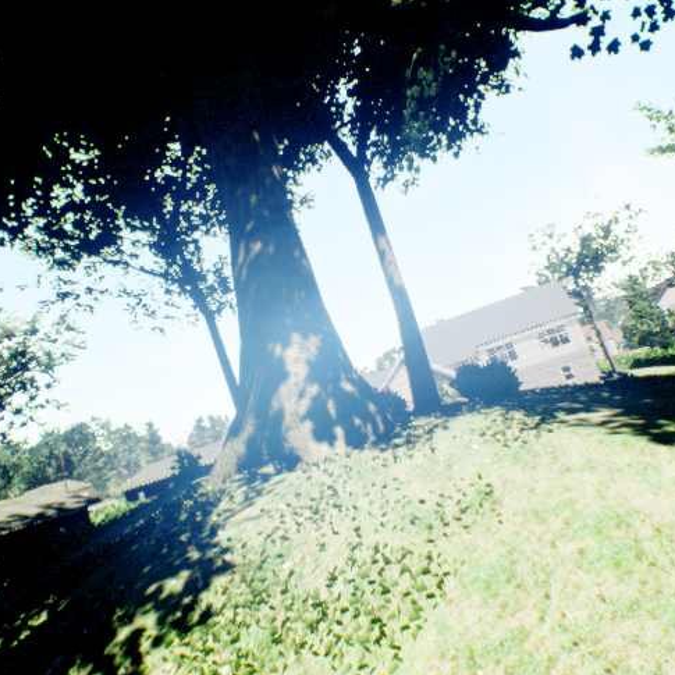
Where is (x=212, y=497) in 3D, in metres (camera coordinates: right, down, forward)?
(-2.60, 3.32, 9.50)

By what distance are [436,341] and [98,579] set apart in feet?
143

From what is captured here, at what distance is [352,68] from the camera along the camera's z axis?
52.8ft

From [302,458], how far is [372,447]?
4.83 ft

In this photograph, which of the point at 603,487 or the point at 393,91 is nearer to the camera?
the point at 603,487

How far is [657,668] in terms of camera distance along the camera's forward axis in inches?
121

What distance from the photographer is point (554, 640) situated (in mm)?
3570

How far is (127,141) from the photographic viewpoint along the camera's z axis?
20.0 meters

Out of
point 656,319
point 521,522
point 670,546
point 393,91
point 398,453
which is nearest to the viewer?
point 670,546

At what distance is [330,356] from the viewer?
1026cm

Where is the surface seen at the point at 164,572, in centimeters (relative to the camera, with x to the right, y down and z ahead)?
(-269, 367, 720)

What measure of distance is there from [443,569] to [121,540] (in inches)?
369

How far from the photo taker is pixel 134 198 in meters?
20.9

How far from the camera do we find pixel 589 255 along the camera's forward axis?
5790 centimetres

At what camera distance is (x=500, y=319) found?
47051mm

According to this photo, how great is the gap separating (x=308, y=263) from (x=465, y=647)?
8391 mm

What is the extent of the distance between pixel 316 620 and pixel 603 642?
2582 mm

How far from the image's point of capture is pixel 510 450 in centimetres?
698

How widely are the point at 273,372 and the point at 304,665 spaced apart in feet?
20.1

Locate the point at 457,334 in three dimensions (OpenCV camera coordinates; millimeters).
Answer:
(13198, -388, 48545)

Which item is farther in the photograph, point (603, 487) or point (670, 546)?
point (603, 487)

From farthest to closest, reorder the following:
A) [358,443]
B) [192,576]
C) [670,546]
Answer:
[358,443] → [192,576] → [670,546]

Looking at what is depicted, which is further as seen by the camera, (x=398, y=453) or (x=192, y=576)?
(x=398, y=453)
